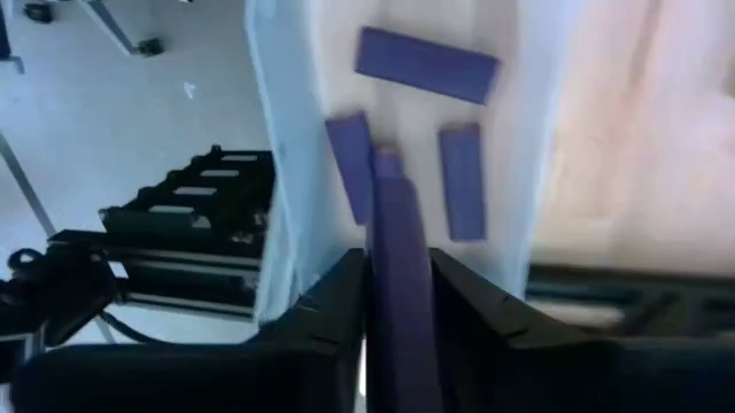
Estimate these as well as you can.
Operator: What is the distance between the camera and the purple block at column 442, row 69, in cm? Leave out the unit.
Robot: 19.9
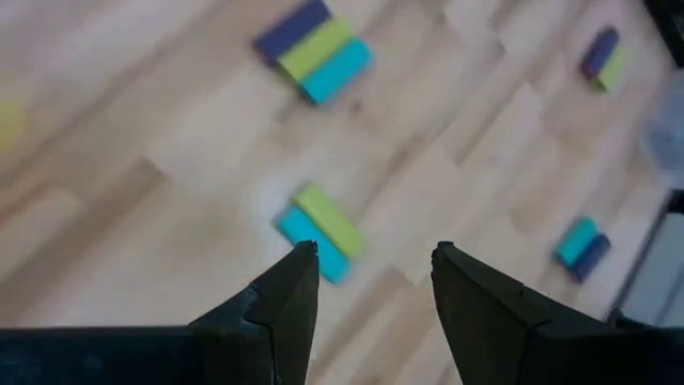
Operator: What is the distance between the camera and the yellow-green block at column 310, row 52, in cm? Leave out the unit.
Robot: 30.1
